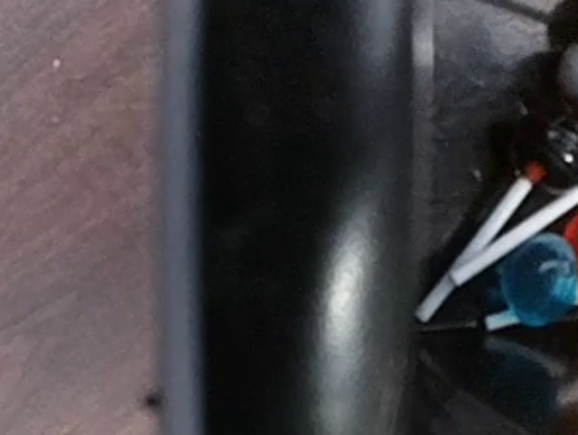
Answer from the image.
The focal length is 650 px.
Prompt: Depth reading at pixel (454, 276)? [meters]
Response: 0.139 m

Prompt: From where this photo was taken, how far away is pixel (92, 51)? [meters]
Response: 0.151 m

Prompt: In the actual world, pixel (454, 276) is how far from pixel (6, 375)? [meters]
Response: 0.120 m

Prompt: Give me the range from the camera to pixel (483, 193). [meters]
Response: 0.143 m

